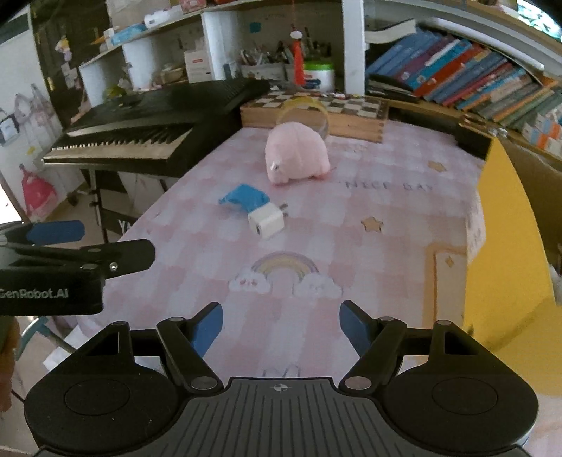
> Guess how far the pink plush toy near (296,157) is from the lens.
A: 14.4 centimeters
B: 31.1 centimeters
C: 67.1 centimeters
B
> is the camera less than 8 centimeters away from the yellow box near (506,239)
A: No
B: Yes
A
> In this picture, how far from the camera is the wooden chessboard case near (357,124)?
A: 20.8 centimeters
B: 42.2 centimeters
B
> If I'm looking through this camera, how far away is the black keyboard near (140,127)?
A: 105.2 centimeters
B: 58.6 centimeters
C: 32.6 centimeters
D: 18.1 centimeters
B
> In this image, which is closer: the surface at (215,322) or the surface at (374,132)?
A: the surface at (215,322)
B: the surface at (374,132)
A
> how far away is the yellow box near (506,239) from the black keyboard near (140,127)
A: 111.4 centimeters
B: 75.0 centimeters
B
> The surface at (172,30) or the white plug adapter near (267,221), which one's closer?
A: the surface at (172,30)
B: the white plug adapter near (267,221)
B
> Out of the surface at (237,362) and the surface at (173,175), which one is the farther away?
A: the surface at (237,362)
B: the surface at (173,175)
B
